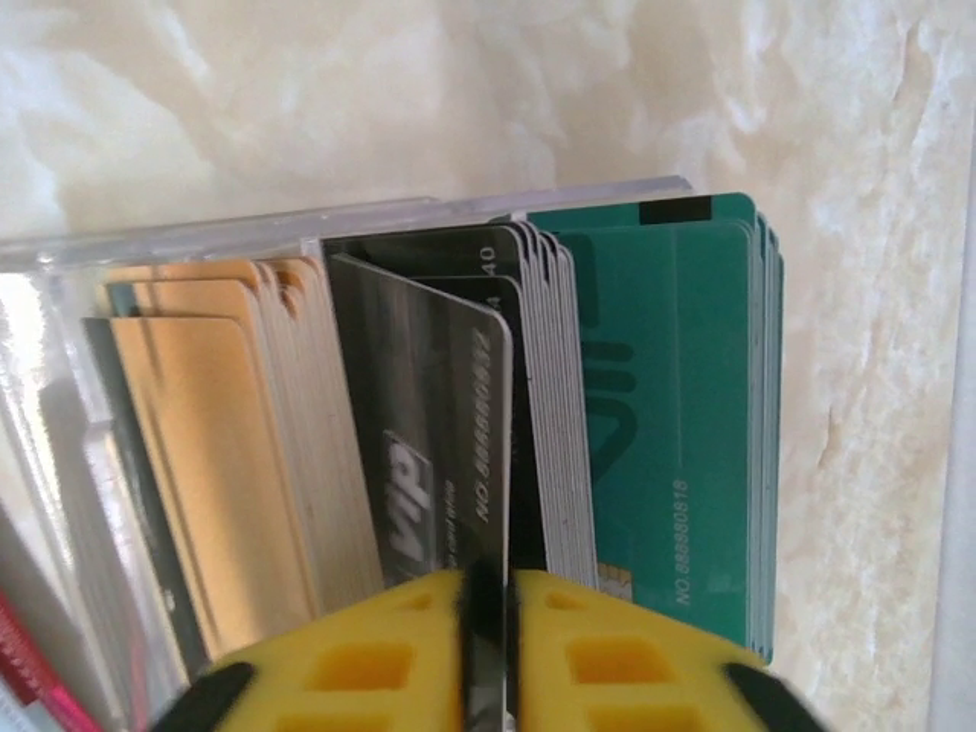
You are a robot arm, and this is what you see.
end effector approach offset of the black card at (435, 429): 1.0 cm
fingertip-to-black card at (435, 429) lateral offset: 0.9 cm to the left
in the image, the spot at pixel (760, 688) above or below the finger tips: below
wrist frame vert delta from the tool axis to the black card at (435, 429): 2.5 cm up
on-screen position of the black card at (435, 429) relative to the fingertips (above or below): above
